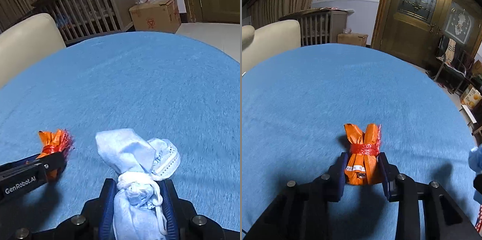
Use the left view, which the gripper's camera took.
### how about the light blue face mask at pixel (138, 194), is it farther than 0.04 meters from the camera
Yes

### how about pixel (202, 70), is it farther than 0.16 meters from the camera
Yes

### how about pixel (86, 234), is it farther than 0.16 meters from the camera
No

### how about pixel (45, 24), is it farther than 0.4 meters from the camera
Yes

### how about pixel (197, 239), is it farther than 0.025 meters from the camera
Yes

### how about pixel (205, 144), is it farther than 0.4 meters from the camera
No

